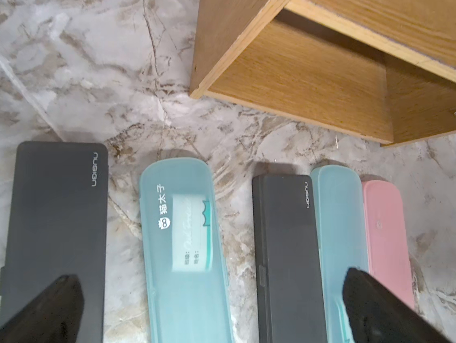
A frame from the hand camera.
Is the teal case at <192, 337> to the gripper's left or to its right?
left
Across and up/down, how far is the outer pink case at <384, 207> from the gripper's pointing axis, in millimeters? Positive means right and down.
(231, 162)
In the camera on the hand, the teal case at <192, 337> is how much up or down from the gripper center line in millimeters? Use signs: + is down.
172
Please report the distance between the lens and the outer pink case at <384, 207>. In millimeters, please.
367
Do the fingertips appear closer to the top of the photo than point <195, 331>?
yes
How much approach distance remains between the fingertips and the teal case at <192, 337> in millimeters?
76
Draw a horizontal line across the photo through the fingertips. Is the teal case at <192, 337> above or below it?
below
